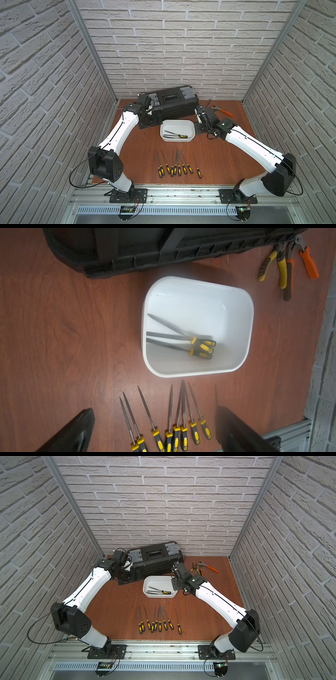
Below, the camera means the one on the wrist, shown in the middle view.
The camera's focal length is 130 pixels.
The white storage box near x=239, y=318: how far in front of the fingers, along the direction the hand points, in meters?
~0.232 meters
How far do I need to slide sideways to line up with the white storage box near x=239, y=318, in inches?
7.7 inches to the right
